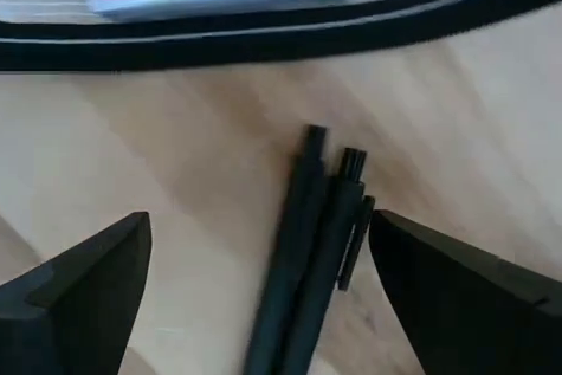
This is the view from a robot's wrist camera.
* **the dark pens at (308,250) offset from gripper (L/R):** Right: 1.4 centimeters.
